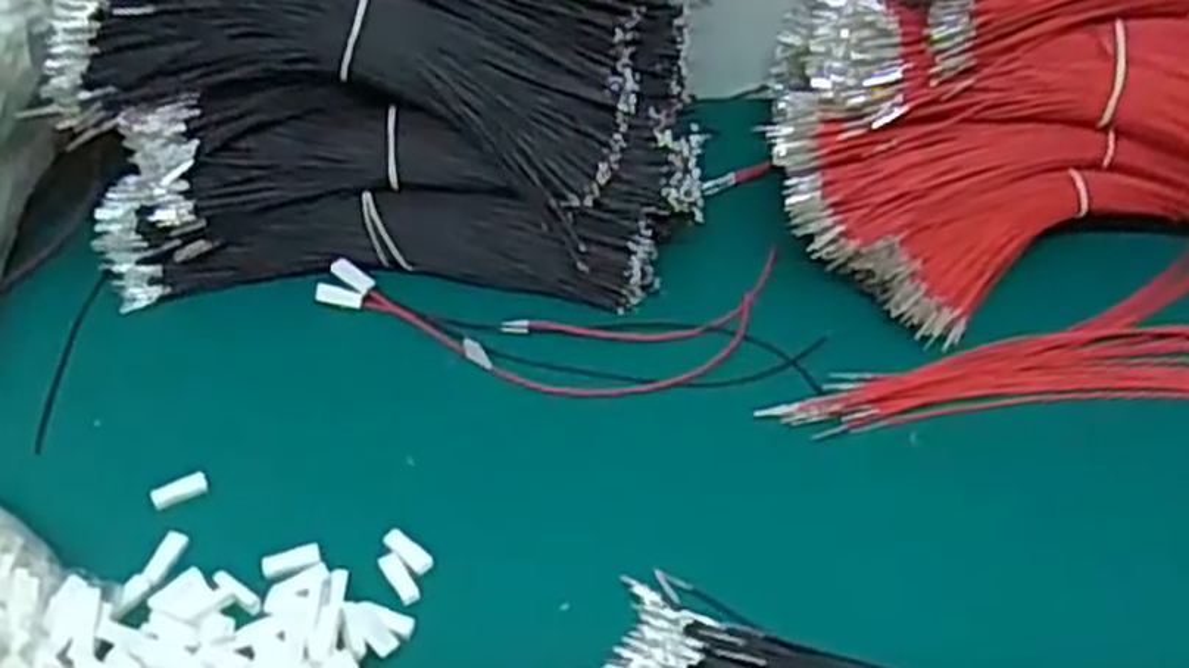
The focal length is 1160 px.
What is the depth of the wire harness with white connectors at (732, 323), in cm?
47.7
